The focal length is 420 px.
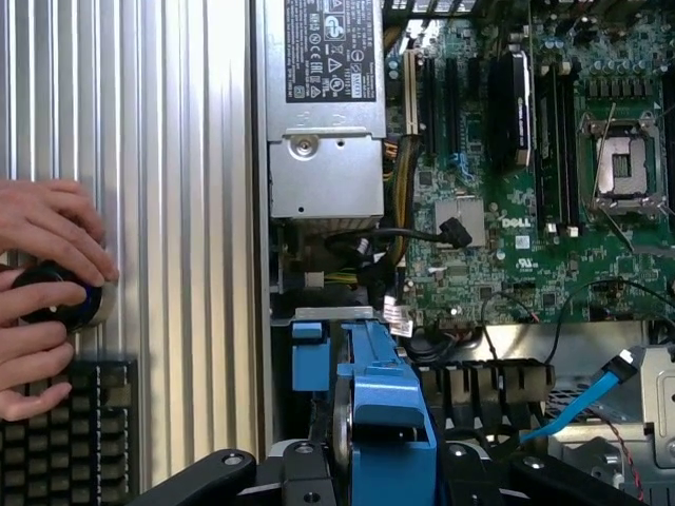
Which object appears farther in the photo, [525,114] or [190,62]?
[190,62]

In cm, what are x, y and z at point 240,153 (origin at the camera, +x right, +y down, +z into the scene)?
(-9.3, -10.2, 40.3)

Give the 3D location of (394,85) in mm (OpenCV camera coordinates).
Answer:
(53, -157, 377)

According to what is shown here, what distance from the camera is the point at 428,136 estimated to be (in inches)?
14.83

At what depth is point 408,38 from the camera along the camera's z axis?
38.3 cm

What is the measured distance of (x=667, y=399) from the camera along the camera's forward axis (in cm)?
29.7

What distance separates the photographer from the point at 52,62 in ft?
1.316

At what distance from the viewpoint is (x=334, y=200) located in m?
0.231

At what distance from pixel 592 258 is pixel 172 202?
0.400 meters

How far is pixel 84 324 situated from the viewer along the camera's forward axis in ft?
1.205

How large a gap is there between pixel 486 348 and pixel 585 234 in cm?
14.0

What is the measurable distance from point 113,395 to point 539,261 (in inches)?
15.93

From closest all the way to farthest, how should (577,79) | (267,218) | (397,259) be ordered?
(267,218), (397,259), (577,79)

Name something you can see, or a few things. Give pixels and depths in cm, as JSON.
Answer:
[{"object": "black knob", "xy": [78, 312], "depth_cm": 35.8}, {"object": "keyboard", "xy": [62, 436], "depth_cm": 35.2}]

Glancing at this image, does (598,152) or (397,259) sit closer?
(397,259)

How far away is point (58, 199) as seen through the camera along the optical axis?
35.0 centimetres

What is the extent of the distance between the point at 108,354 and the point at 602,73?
53.8 centimetres

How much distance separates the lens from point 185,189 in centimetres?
40.0
